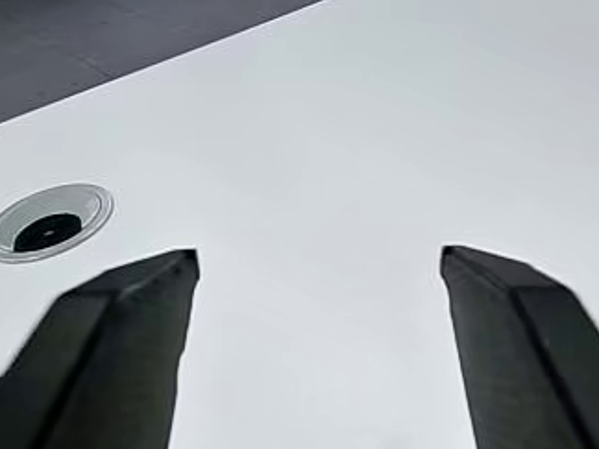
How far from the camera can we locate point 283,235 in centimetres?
25.0

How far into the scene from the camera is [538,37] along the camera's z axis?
36.6 centimetres

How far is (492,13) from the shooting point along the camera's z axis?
1.347 ft

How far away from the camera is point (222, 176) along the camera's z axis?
295mm

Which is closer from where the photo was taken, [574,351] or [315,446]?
[574,351]

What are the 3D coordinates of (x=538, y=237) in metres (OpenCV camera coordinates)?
(0.098, 0.005, 0.221)

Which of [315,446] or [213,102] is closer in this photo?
[315,446]

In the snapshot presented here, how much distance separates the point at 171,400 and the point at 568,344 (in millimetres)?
60

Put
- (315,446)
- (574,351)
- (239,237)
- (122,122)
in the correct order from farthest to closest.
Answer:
(122,122), (239,237), (315,446), (574,351)

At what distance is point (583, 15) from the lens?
1.255 feet

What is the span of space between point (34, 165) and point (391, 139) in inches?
7.83

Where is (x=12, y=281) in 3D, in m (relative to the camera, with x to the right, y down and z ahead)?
(-0.123, 0.025, 0.256)

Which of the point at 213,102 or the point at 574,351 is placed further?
the point at 213,102

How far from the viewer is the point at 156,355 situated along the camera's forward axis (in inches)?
3.29

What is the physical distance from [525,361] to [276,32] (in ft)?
1.360

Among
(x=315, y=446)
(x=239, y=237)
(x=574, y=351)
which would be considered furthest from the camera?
(x=239, y=237)

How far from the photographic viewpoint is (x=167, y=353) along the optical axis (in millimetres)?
89

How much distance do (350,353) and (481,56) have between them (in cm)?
25.0

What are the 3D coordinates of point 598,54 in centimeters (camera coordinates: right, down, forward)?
(18.4, -10.5, 33.4)

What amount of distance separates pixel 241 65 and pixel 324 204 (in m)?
0.177

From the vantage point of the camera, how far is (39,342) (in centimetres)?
6.7

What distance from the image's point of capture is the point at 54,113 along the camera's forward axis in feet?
1.257

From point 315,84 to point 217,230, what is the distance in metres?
0.145
